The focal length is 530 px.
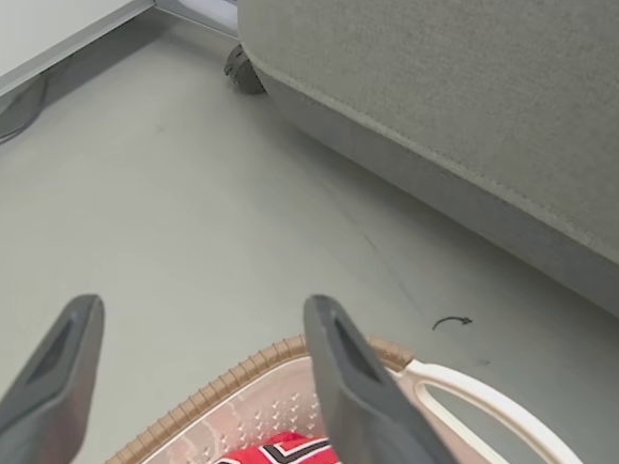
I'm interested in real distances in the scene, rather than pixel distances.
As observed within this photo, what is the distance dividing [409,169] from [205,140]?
25.7cm

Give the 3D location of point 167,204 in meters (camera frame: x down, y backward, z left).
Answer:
(-0.030, -0.551, 0.152)

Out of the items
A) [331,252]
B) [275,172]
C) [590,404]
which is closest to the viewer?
[590,404]

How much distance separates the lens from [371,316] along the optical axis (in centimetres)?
47.9

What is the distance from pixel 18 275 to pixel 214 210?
0.21m

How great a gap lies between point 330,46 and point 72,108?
1.238ft

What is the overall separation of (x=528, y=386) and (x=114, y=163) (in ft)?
1.54

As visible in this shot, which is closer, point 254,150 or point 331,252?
point 331,252

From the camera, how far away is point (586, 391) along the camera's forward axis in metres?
0.45

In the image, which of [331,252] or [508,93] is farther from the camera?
[331,252]

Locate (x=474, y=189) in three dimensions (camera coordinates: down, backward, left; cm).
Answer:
(-3.1, -43.0, -12.4)

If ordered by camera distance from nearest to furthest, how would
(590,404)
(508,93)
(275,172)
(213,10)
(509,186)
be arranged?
(508,93), (509,186), (590,404), (275,172), (213,10)

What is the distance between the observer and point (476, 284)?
0.50m

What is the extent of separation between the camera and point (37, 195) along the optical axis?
1.796 ft

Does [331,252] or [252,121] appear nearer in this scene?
[331,252]

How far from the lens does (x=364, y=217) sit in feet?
1.81

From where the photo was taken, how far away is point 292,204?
1.838 ft

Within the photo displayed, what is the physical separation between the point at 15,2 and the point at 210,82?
244mm

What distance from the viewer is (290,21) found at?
45.0cm

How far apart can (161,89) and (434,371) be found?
1.767ft

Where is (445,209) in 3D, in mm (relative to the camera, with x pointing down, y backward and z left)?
(-19, -480, -115)

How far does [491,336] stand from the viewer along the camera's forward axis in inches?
18.61

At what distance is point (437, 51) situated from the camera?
0.38m
